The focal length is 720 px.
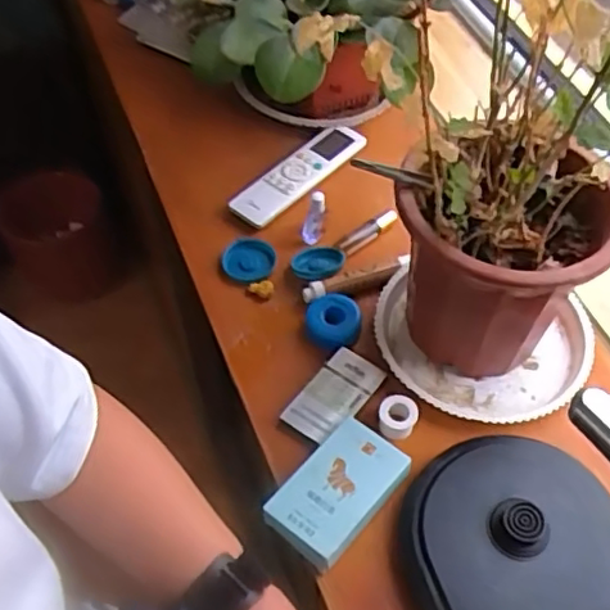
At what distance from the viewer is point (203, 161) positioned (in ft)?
2.802

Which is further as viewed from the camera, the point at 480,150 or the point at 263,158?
the point at 263,158

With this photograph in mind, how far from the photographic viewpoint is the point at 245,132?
0.879 meters

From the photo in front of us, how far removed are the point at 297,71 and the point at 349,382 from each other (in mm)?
278

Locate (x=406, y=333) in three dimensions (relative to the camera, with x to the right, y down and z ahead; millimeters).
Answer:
(103, 29, 718)

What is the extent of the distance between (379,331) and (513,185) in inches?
8.04

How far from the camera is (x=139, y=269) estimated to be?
1.749 m

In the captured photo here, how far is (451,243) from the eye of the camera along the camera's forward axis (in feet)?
1.845

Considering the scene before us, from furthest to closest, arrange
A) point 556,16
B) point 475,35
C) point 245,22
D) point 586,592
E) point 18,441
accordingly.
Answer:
point 475,35, point 245,22, point 586,592, point 556,16, point 18,441

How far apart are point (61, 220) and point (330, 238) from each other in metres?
1.075

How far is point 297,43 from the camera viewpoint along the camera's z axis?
583mm

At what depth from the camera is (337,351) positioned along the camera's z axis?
68.9 centimetres

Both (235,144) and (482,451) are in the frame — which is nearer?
(482,451)

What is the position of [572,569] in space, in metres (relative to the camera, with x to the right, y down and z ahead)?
(0.210, 0.208, 0.534)

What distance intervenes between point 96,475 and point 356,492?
22.0 cm

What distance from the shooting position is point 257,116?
0.899 meters

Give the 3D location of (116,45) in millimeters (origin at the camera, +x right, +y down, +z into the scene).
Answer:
(-236, -325, 969)

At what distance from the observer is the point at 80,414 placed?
43.4 cm

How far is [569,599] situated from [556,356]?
0.822ft

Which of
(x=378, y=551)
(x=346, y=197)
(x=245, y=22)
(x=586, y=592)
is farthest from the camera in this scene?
(x=346, y=197)

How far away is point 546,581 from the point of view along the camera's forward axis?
527mm

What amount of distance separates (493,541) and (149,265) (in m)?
1.330

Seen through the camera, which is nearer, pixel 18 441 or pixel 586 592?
pixel 18 441
